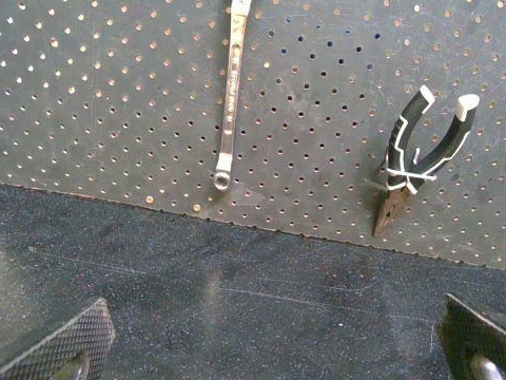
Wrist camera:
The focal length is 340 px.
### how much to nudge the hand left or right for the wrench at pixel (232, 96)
4.8 centimeters to the left

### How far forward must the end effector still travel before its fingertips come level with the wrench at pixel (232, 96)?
24.4 centimeters

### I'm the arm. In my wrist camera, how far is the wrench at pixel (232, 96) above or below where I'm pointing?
1.2 centimeters up

